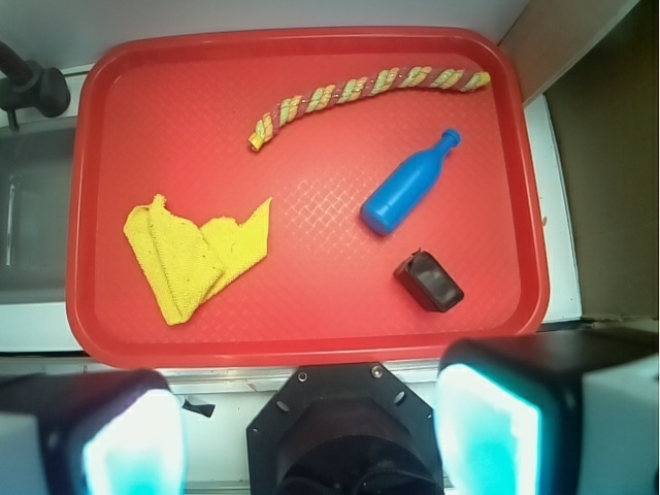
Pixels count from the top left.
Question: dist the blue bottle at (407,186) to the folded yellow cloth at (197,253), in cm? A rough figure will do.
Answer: 18

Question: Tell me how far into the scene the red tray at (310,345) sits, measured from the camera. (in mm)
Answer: 278

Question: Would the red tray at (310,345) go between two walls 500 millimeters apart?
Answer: yes

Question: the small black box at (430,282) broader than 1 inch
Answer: yes

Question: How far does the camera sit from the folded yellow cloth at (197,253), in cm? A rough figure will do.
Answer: 28

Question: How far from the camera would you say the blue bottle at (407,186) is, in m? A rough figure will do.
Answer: 0.28

